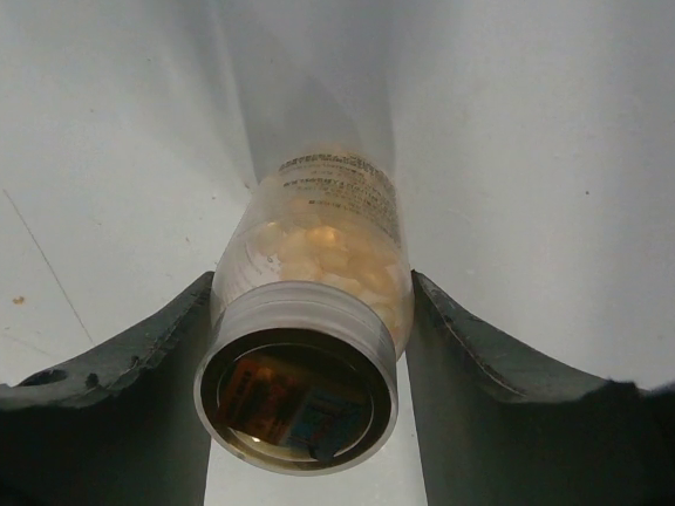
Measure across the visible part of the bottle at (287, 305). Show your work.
Real size ~ 4.9 cm
Endpoints: (212, 293), (411, 326)
Size in the image = sqrt((411 - 212)**2 + (326 - 293)**2) = 202 px
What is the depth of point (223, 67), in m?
0.17
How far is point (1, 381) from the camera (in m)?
0.23
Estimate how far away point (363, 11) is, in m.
0.16
